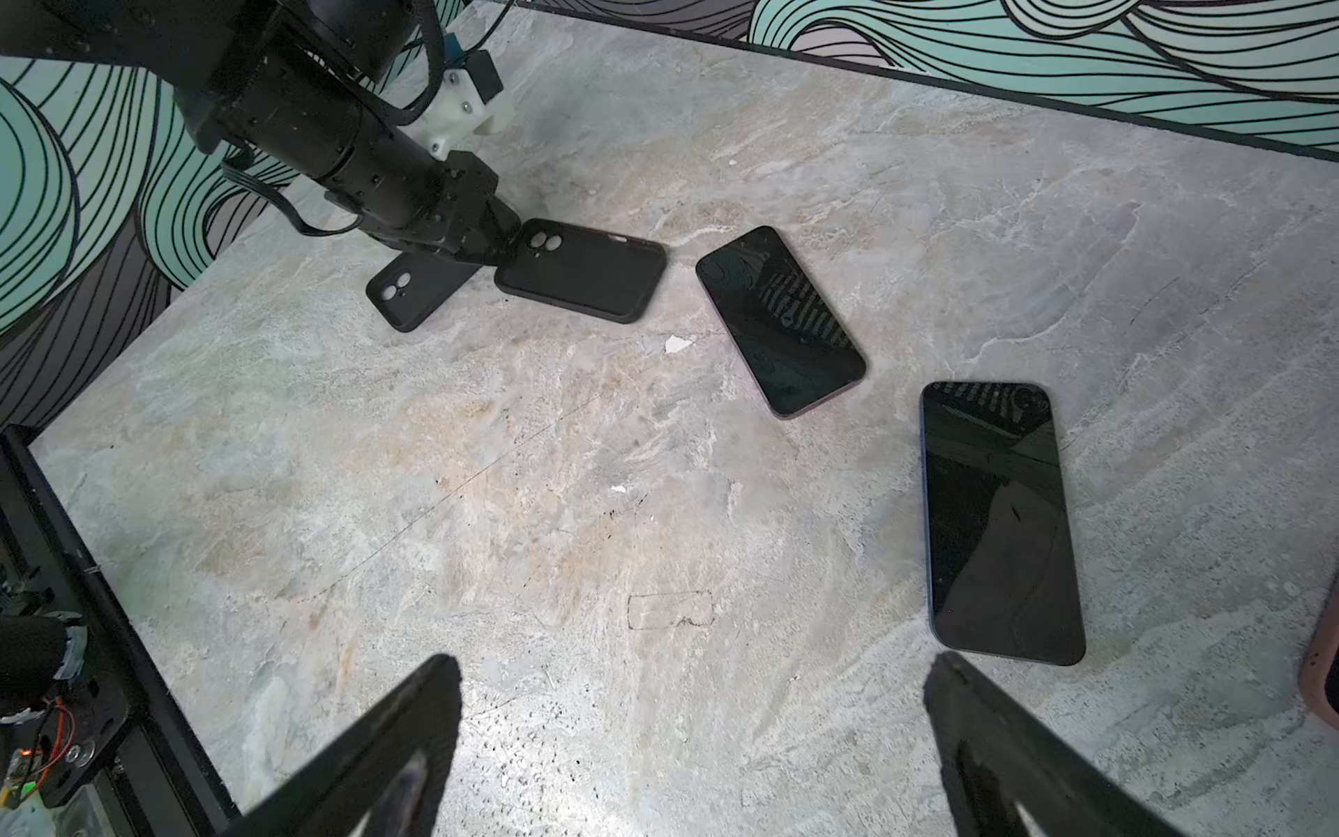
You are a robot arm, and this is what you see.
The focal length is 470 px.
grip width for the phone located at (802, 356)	70 mm
